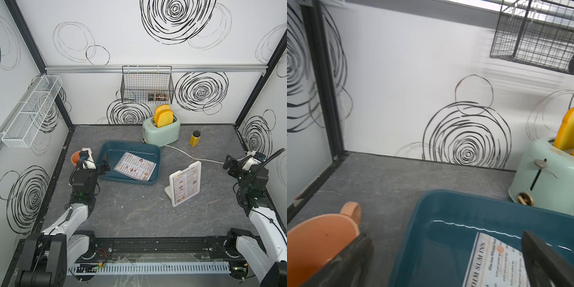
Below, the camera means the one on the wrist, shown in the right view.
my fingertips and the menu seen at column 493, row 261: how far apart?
Looks like 9.9 in.
